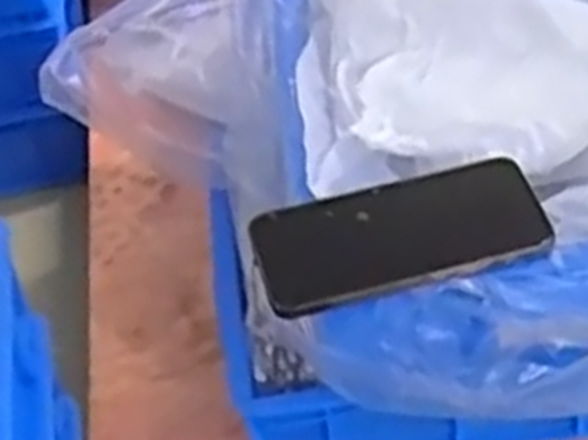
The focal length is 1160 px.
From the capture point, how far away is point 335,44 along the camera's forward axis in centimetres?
75.0

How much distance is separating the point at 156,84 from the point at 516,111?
0.30 meters

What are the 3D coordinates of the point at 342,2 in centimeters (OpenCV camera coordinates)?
(3.1, -14.1, 75.2)

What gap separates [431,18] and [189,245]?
39.2cm

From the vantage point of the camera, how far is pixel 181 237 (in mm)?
1060

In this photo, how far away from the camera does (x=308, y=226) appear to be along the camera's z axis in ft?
2.18

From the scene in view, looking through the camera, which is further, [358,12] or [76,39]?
[76,39]

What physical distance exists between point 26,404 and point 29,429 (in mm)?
18

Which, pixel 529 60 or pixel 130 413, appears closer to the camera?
pixel 529 60

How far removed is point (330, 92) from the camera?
738mm

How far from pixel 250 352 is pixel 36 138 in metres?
0.49

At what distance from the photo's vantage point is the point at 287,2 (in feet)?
2.66

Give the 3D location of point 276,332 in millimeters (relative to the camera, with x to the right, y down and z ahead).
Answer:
(-12, 79, 824)

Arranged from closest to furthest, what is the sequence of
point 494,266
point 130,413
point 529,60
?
1. point 494,266
2. point 529,60
3. point 130,413

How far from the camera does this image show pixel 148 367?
959 millimetres

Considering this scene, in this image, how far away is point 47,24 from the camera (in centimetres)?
111.7

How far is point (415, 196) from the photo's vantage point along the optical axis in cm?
67.0

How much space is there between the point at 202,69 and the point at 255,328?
21.6 centimetres

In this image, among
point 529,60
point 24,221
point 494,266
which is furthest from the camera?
point 24,221

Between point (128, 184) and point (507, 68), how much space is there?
469 mm

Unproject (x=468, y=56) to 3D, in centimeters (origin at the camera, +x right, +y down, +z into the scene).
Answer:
(11.3, -10.6, 74.6)

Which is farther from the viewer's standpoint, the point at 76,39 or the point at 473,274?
the point at 76,39

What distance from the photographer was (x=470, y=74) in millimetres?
747
